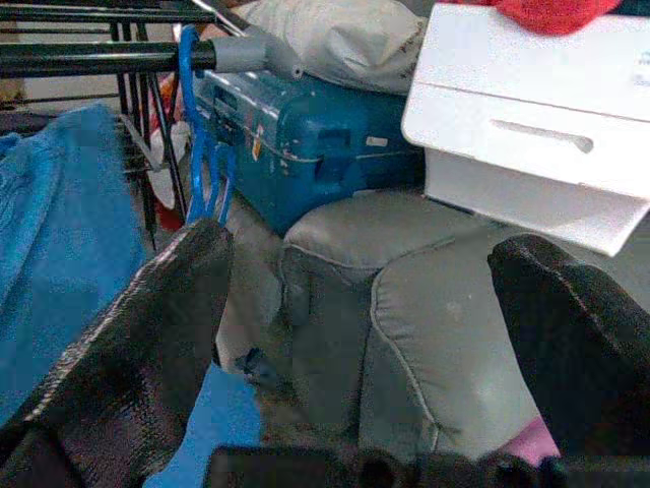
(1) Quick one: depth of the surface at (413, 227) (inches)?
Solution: Approximately 23.2 inches.
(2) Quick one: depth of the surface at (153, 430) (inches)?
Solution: Approximately 2.6 inches.
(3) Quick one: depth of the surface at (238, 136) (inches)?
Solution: Approximately 30.8 inches.
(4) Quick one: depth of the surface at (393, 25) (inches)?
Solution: Approximately 26.4 inches.
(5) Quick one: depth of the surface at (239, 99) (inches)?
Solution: Approximately 29.6 inches.
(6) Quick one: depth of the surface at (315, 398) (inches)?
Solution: Approximately 29.5 inches.
